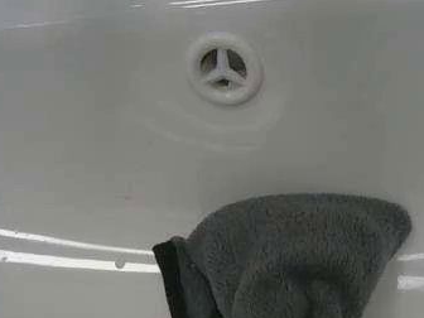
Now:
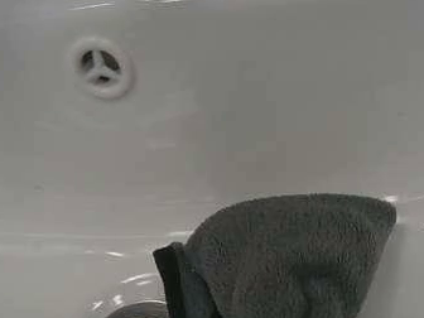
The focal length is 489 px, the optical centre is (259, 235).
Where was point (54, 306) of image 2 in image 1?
out of view
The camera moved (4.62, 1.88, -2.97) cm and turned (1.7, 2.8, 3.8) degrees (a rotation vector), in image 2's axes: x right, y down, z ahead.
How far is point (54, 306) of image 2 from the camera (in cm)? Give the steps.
Same point in image 1: out of view, so can't triangulate
Estimated depth: about 27.0 cm
